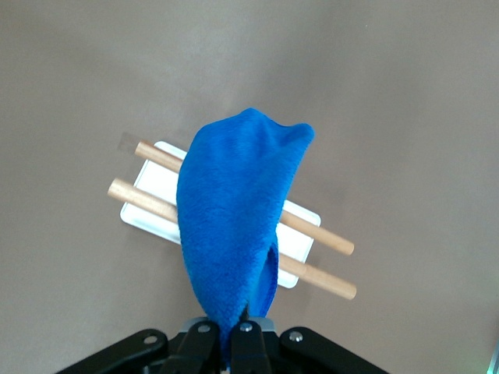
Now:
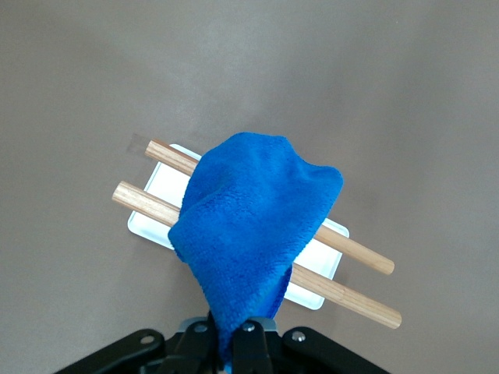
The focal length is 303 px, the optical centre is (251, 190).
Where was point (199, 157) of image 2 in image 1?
[183, 152]
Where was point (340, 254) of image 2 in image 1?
[312, 240]
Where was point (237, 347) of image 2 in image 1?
on the gripper
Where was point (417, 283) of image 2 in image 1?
[382, 263]
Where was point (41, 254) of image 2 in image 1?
[43, 242]
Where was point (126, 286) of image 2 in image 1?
[121, 269]
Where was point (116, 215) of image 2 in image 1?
[110, 206]
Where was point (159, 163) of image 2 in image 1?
[147, 160]
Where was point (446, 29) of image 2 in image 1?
[411, 32]
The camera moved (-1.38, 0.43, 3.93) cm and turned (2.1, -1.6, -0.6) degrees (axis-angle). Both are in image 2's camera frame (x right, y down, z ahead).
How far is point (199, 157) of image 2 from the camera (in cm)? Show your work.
Match in image 1: (183, 152)
Lens distortion: small
Corrected for the turn = (183, 152) rotated by (-2.1, 1.6, 0.6) degrees = (192, 163)
Disparity in x = 192 - 199 = -7 px, too small to triangulate
Depth ≈ 34.3 cm
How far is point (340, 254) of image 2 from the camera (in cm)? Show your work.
Match in image 1: (312, 240)
Lens distortion: small
Corrected for the turn = (312, 240) rotated by (-2.1, 1.6, 0.6) degrees = (321, 253)
Disparity in x = 321 - 340 = -19 px
Pixels from centre = 321 - 251 = 70 px
Depth = (focal length * move right - pixels from centre * move ahead) / disparity = (303 * (-1.38) - 70 * 3.93) / (-19) = (-418.14 - 275.1) / (-19) = -693.24 / (-19) = 36.5 cm
